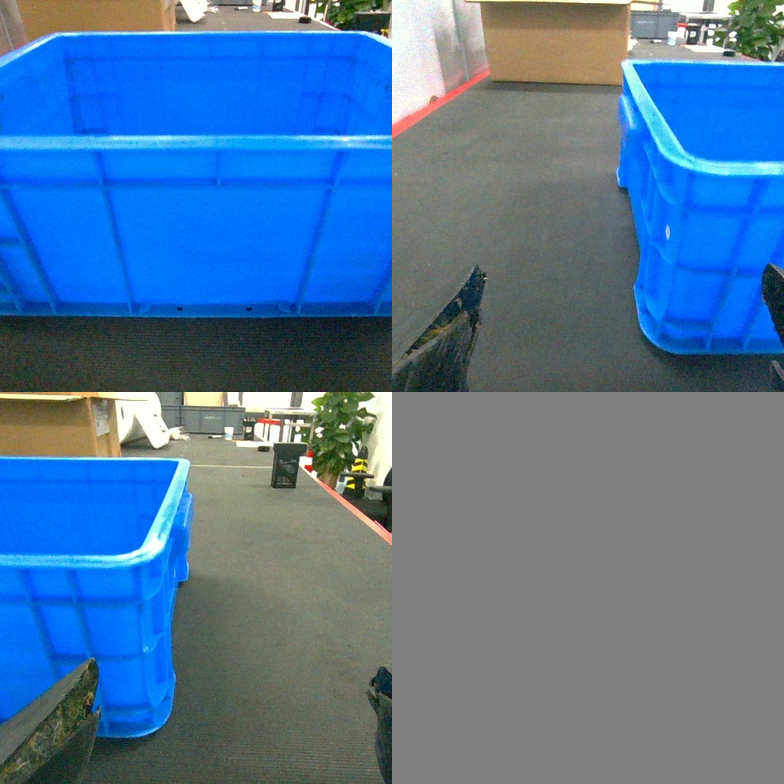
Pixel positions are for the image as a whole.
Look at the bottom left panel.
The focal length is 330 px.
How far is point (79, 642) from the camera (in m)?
0.217
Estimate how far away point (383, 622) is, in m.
0.425
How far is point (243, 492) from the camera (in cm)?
101.4
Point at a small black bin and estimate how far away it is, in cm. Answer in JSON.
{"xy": [286, 466], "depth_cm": 102.1}
